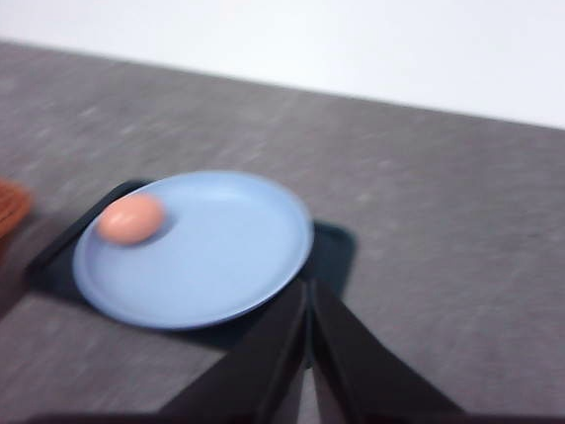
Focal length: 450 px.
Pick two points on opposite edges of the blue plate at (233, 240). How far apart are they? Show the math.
Actual size: about 20.3 cm
Opposite edges: (75, 279), (311, 220)
Size in the image = sqrt((311 - 75)^2 + (279 - 220)^2) = 243 px
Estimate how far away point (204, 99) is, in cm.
71.3
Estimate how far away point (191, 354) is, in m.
0.34
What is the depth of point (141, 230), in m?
0.40
